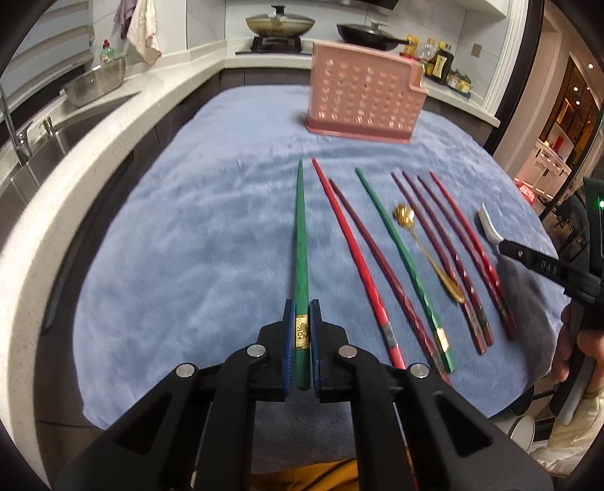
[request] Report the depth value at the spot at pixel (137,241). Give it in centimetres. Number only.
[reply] 17.7
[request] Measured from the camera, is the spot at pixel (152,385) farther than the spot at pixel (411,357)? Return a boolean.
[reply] false
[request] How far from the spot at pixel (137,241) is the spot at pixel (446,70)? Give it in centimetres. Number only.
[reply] 146.2
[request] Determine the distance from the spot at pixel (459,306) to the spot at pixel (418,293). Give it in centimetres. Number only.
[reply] 4.7
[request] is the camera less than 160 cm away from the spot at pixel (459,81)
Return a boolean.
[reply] true
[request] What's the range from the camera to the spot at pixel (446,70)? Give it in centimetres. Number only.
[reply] 79.8
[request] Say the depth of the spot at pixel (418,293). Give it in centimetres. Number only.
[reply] 17.7
